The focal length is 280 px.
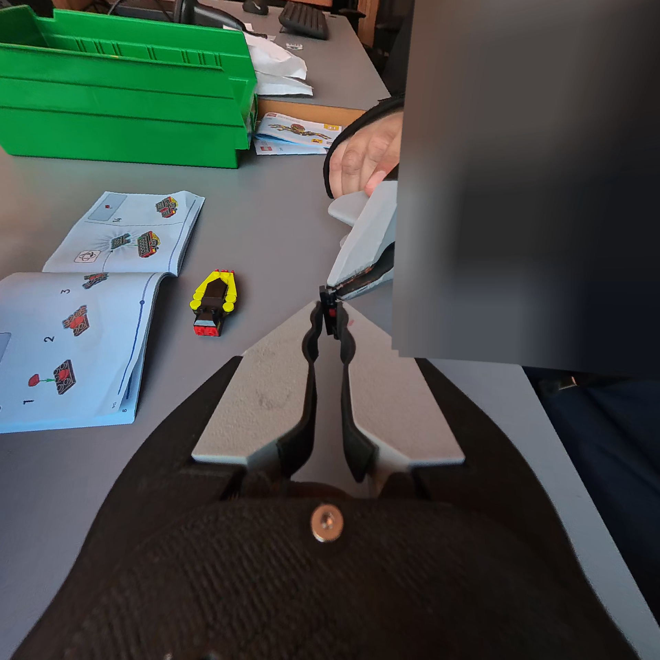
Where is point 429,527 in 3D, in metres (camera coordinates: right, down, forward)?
(0.018, 0.035, 0.049)

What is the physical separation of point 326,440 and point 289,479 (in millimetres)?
30

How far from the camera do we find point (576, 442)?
0.234 meters

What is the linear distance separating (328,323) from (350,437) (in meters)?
0.083

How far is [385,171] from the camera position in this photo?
0.165m

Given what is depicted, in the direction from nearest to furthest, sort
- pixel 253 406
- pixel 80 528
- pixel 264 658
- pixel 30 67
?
pixel 264 658 → pixel 253 406 → pixel 80 528 → pixel 30 67

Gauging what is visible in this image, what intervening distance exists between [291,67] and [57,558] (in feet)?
2.039

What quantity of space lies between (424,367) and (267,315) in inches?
6.24

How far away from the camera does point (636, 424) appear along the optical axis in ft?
0.660

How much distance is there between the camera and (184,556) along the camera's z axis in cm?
4.6

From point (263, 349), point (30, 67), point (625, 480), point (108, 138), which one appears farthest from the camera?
point (108, 138)

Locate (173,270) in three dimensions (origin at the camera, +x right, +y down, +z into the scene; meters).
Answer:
(-0.135, -0.051, 0.238)

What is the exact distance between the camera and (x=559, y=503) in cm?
16.2

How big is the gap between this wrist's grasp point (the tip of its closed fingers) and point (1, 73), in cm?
41.2

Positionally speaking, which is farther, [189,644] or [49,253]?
[49,253]

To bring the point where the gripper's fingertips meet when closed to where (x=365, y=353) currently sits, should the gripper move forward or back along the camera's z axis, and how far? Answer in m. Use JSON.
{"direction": "back", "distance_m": 0.056}

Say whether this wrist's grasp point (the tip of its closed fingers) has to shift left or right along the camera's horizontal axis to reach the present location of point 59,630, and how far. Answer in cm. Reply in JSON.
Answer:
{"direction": "left", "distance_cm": 4.0}

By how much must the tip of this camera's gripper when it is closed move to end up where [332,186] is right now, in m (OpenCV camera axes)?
(0.002, -0.103, 0.076)

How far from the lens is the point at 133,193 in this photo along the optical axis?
12.11 inches

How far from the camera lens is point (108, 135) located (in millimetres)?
320

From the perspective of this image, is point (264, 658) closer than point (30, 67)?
Yes

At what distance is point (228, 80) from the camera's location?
28.6cm

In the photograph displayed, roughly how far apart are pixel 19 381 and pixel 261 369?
17.9 cm

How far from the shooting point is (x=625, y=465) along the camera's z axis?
8.21 inches

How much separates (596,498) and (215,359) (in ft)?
1.051

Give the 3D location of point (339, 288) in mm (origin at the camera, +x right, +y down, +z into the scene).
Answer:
(5, -23, 153)

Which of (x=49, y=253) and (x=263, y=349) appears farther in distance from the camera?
(x=49, y=253)
